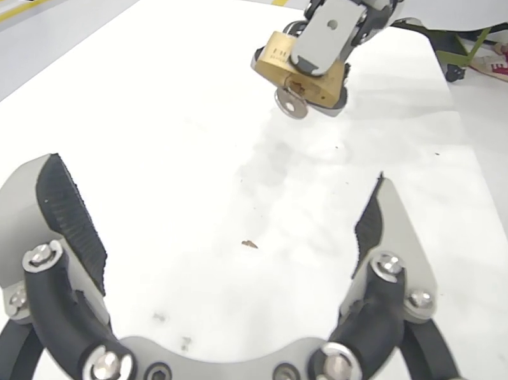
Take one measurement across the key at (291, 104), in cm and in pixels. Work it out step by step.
Physical size ≈ 2.0 cm
Opposite edges: (275, 93), (306, 115)
Size in pixels = √((306 - 275)² + (115 - 93)²) = 38 px
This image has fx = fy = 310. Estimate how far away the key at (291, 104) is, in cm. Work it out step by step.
Distance = focal length · physical size / size in pixels = 310 · 2.0 / 38 = 16.3 cm
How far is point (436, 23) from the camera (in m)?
0.31
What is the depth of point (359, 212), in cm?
29.7
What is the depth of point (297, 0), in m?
2.55
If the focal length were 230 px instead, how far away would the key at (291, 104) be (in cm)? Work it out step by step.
Distance = focal length · physical size / size in pixels = 230 · 2.0 / 38 = 12.1 cm
